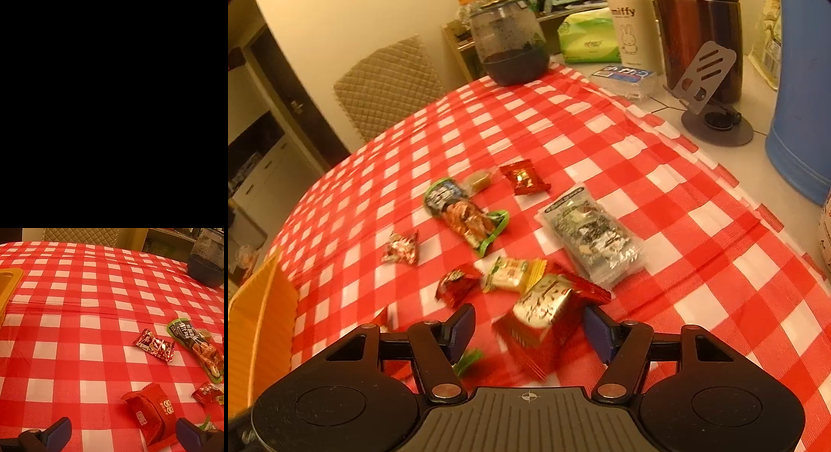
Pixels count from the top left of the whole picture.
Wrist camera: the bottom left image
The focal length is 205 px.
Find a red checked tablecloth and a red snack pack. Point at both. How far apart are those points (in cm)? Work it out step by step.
Red checked tablecloth: at (102, 312), depth ≈ 29.7 cm
Red snack pack: at (152, 416), depth ≈ 18.1 cm
Offset in the image plane ≈ 14.1 cm
Depth offset = 29.7 − 18.1 = 11.6 cm
Total distance = √(offset in the image plane² + depth offset²) = √(14.1² + 11.6²) = 18.3 cm
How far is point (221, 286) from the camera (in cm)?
54.6
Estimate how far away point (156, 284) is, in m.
0.417
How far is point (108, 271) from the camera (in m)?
0.407
